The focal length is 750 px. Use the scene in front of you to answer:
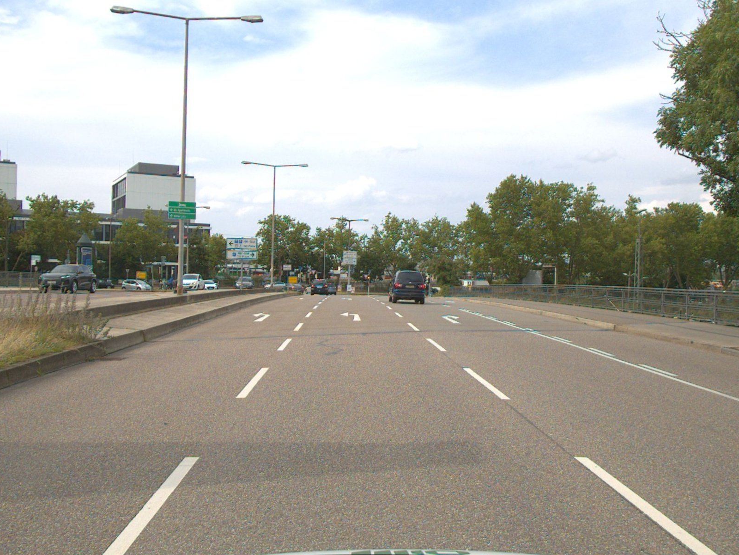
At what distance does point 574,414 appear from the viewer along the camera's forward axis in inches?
332

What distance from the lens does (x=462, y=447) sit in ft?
22.2

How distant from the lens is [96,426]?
7.76 meters

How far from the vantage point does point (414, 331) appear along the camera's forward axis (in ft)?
65.2

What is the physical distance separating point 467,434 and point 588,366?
664 cm

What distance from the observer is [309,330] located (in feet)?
66.0

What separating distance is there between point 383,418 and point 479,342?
9.16 metres

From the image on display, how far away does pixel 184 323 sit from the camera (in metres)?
20.7

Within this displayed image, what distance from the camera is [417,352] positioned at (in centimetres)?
1473

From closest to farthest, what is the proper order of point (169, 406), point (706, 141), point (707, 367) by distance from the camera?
point (169, 406) → point (707, 367) → point (706, 141)

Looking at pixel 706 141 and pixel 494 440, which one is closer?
pixel 494 440

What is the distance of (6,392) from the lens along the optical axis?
31.7 ft

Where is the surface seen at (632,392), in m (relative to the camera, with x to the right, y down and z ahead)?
(3.63, 1.51, 10.28)

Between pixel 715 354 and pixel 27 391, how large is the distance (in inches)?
535

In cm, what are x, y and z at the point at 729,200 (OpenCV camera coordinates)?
(1051, -214, 2173)

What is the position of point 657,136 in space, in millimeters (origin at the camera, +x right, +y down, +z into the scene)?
(8318, -3873, 21496)

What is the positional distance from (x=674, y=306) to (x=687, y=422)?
2063 cm

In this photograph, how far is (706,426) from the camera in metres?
8.09

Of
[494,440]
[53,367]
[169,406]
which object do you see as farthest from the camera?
[53,367]

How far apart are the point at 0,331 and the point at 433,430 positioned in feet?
24.8

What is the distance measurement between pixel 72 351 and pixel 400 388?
5804 millimetres

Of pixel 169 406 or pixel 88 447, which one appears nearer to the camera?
pixel 88 447

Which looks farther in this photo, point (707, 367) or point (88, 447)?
point (707, 367)
